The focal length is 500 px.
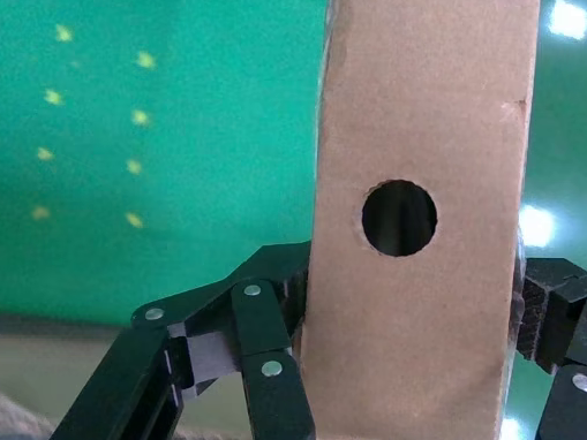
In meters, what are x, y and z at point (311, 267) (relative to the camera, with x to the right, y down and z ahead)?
(0.005, 0.012, 0.127)

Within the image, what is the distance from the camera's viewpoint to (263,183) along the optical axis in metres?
0.543

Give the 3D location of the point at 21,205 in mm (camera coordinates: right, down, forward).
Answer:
(-240, -13, 484)

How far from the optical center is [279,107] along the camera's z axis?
1.800 ft

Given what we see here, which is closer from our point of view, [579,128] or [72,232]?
[72,232]

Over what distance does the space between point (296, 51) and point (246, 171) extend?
0.475ft

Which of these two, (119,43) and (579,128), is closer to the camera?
(119,43)

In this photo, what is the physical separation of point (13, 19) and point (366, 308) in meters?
0.487

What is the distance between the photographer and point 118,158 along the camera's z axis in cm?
50.4

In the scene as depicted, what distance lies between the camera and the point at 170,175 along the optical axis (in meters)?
0.517

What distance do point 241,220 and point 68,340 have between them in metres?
0.189

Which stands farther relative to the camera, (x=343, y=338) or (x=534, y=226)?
(x=534, y=226)

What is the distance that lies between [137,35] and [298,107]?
0.562ft

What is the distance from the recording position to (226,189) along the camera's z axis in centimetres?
53.1

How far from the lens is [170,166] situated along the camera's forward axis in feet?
1.696

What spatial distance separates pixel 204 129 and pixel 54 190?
0.147 meters

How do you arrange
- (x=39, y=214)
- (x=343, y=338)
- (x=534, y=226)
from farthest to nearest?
(x=534, y=226) > (x=39, y=214) > (x=343, y=338)

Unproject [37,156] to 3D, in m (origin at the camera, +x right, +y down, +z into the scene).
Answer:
(-0.228, -0.058, 0.487)

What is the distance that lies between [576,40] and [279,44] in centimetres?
41.4

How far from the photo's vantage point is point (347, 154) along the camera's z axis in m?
0.122

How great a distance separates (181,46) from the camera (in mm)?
520

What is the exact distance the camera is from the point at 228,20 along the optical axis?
532mm

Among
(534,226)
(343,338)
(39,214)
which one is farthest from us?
(534,226)
